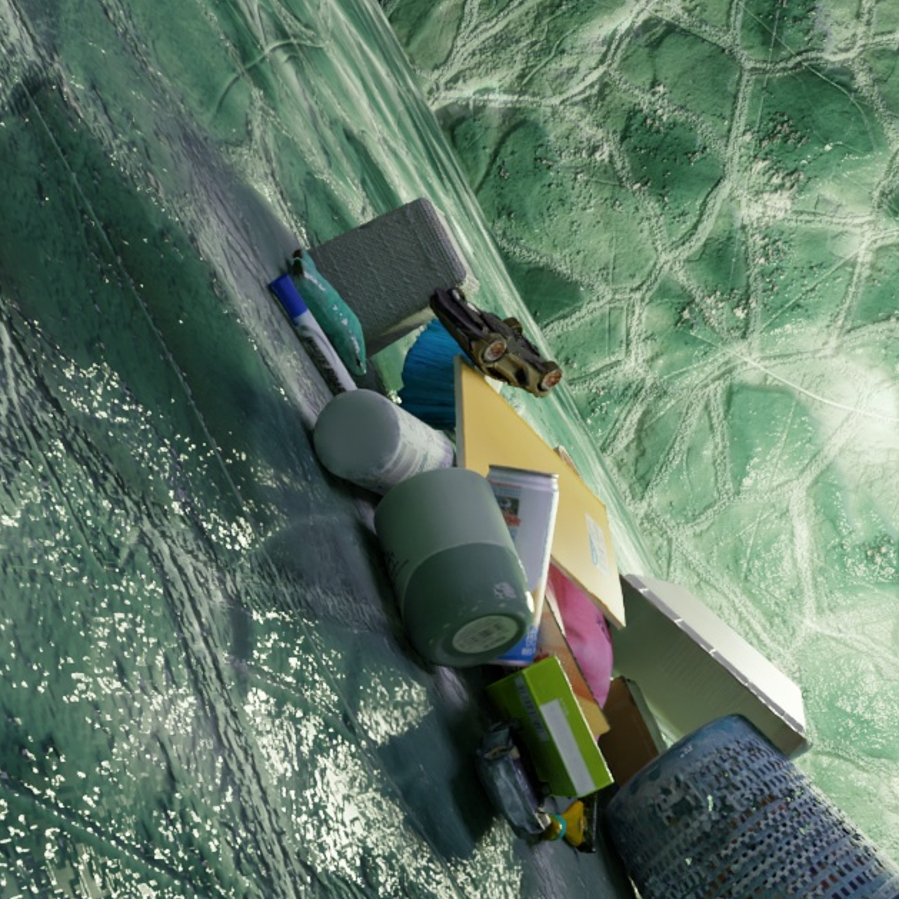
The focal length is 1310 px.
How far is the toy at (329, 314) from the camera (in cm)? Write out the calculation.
Edges: (294, 252), (368, 368)
True size ≈ 10.3 cm
Apparent size = √((368 − 294)² + (368 − 252)²) = 138 px
Distance = focal length × true size ÷ apparent size = 1310 × 10.3 ÷ 138 = 97.8 cm
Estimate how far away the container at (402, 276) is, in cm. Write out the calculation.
Edges: (341, 296), (451, 231)
True size ≈ 10.3 cm
Apparent size = √((451 − 341)² + (296 − 231)²) = 128 px
Distance = focal length × true size ÷ apparent size = 1310 × 10.3 ÷ 128 = 105.4 cm
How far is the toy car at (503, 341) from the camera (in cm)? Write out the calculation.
Edges: (442, 288), (543, 396)
True size ≈ 11.8 cm
Apparent size = √((543 − 442)² + (396 − 288)²) = 148 px
Distance = focal length × true size ÷ apparent size = 1310 × 11.8 ÷ 148 = 104.4 cm
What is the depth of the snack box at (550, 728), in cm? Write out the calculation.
Edges: (520, 668), (584, 797)
True size ≈ 9.4 cm
Apparent size = √((584 − 520)² + (797 − 668)²) = 144 px
Distance = focal length × true size ÷ apparent size = 1310 × 9.4 ÷ 144 = 85.5 cm
